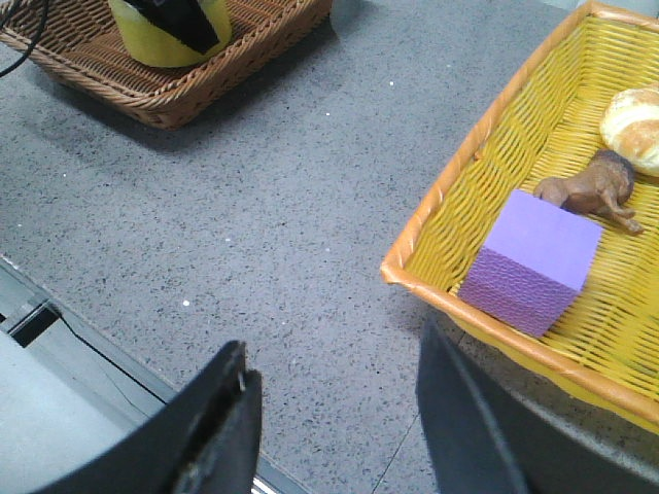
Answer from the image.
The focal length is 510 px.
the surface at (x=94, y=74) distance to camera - 43cm
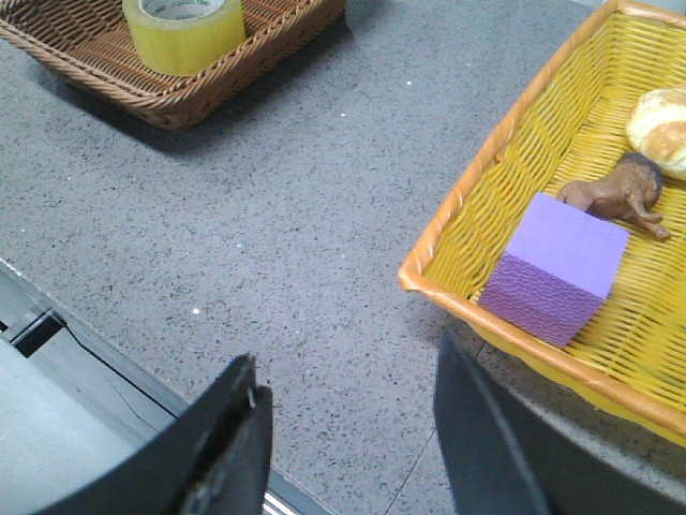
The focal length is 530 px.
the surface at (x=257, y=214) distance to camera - 42cm
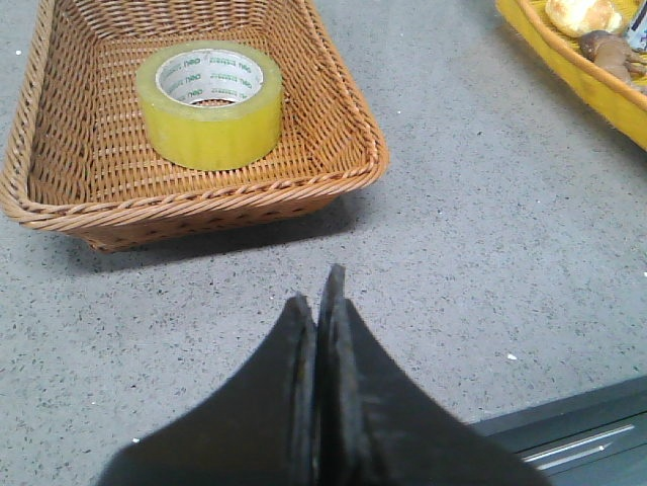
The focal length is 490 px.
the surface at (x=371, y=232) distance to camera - 38cm
